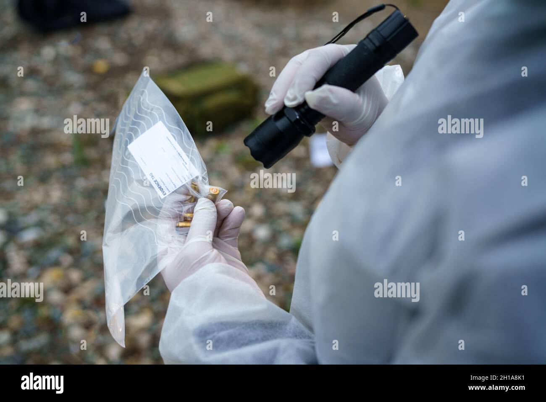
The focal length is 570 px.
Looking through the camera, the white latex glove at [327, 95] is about 537 mm away.
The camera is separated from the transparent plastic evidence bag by 614 mm.
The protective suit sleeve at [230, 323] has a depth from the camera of 515 mm.
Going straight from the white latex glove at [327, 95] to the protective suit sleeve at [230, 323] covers 230 mm.
